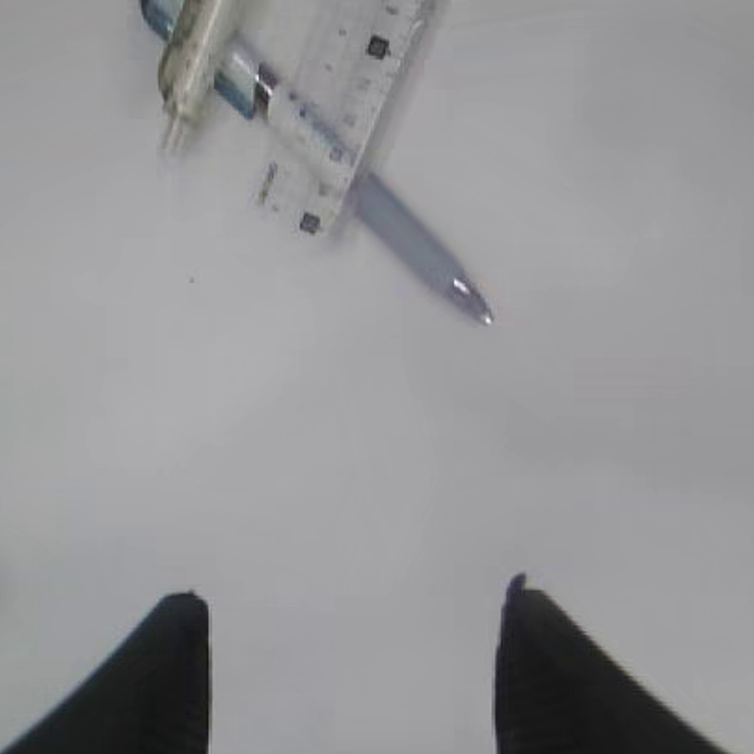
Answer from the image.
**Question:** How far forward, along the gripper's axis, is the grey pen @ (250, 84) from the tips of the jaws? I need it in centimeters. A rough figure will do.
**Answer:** 17 centimeters

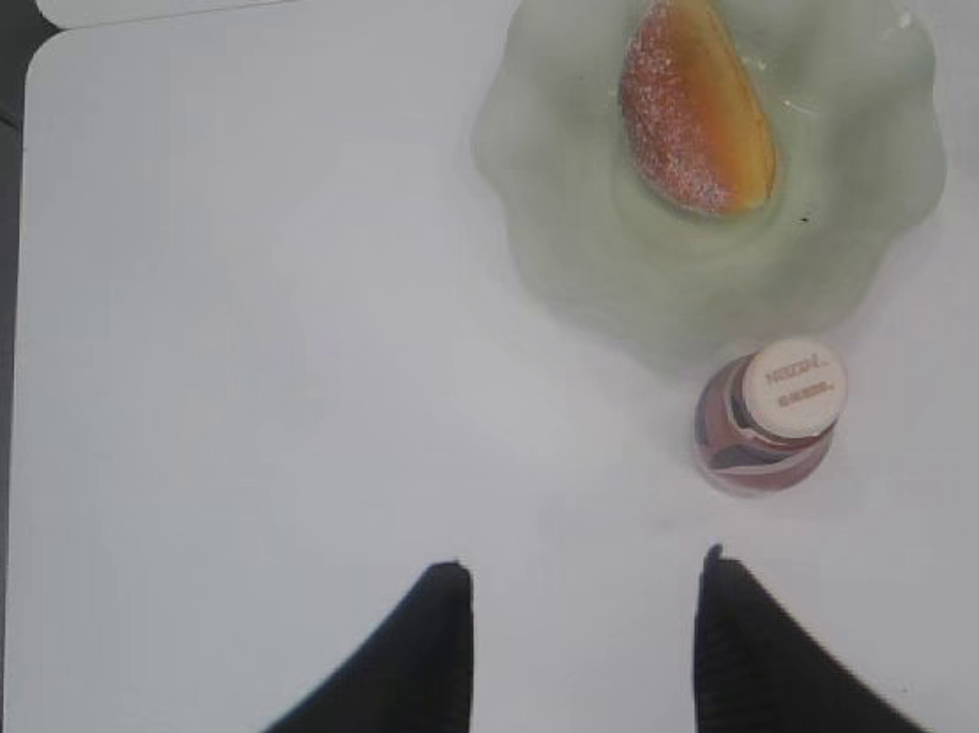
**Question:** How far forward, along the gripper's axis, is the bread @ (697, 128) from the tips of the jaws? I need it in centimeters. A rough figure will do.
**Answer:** 32 centimeters

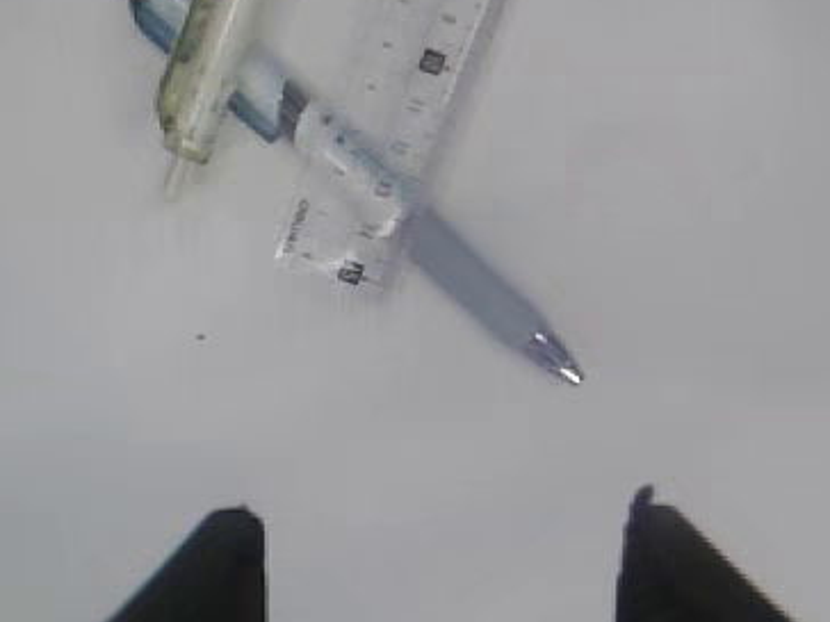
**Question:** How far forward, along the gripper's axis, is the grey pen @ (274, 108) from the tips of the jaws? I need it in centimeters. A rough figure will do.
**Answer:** 15 centimeters

